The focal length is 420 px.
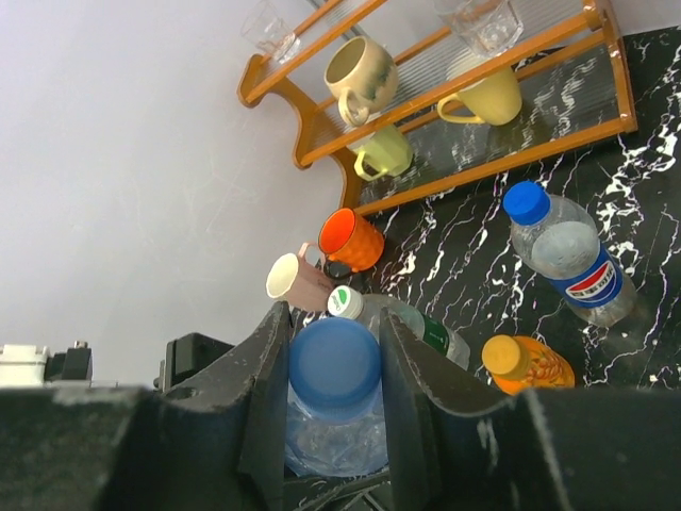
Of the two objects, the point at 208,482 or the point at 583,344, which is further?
the point at 583,344

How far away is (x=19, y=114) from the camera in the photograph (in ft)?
1.931

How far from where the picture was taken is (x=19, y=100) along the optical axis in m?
0.585

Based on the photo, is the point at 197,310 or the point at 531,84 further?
the point at 197,310

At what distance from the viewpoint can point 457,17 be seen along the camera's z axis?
19.52 inches

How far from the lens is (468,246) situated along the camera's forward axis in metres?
0.620

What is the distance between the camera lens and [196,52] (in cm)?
70.1

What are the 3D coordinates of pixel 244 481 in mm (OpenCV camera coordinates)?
(-18, 40, 74)

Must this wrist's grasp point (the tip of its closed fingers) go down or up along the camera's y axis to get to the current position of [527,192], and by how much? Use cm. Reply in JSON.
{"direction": "up", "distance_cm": 7.0}

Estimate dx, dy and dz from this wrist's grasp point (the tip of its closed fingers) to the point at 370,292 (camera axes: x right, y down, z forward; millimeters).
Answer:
(47, 36, 575)

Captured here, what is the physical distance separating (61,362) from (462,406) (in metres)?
0.168

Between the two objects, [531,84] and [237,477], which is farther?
[531,84]

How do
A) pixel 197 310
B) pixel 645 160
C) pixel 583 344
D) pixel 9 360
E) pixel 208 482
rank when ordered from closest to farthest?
pixel 208 482 < pixel 9 360 < pixel 583 344 < pixel 645 160 < pixel 197 310

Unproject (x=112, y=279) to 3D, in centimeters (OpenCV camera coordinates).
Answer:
(-39.6, 3.3, 70.6)

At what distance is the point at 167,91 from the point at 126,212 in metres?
0.214

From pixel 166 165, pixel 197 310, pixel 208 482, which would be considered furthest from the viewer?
pixel 197 310

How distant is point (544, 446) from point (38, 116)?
76.5 cm

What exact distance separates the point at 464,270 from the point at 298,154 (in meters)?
0.358

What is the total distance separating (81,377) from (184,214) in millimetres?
629

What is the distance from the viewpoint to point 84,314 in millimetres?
694

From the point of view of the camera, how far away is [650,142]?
0.498 meters

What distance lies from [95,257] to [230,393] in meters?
0.726

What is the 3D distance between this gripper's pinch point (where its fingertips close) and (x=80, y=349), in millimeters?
112

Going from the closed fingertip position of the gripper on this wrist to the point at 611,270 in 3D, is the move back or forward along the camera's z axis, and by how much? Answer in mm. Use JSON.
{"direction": "forward", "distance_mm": 223}

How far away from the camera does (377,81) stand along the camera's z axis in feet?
1.944

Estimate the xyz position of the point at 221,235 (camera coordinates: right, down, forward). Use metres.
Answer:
(-0.236, -0.047, 0.800)

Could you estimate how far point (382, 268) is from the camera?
0.727m
